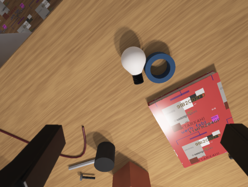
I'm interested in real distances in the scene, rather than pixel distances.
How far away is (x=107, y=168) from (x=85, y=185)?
14.1 centimetres

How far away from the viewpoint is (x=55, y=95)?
10.68 inches

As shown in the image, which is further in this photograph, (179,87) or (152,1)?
(179,87)

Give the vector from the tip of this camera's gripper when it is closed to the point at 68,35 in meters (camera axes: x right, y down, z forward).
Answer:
(-0.098, -0.114, 0.143)

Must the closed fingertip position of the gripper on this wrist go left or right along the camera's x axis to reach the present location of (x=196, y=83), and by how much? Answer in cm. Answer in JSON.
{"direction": "right", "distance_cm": 11.4}

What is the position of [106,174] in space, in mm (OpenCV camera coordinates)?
(-43, 199, 360)

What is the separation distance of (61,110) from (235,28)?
0.328 metres

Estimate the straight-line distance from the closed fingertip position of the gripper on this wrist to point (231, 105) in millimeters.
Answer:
279

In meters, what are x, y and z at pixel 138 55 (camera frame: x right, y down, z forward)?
(0.021, -0.053, 0.208)

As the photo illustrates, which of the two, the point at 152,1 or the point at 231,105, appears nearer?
the point at 152,1

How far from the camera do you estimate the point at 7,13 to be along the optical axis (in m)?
0.898

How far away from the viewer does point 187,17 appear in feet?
0.721

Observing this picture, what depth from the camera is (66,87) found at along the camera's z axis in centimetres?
26.5

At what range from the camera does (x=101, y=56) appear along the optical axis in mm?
242

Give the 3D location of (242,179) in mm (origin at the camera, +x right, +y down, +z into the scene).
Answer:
(301, 216, 371)

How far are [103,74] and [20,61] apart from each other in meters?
0.139

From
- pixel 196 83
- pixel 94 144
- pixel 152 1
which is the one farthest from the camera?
pixel 94 144

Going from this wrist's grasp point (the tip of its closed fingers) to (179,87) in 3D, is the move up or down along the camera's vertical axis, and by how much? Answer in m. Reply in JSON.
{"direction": "up", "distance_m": 0.034}

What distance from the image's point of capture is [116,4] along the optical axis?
0.212 meters

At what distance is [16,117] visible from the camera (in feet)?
0.951

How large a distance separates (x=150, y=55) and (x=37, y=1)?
98.0cm

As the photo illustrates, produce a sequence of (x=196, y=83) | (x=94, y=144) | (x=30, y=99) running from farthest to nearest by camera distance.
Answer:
(x=94, y=144) > (x=30, y=99) > (x=196, y=83)

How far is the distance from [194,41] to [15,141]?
0.402 meters

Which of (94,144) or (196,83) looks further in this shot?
(94,144)

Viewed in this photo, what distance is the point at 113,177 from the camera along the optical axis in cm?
35.0

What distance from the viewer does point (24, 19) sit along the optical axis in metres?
0.912

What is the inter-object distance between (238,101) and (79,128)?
1.040ft
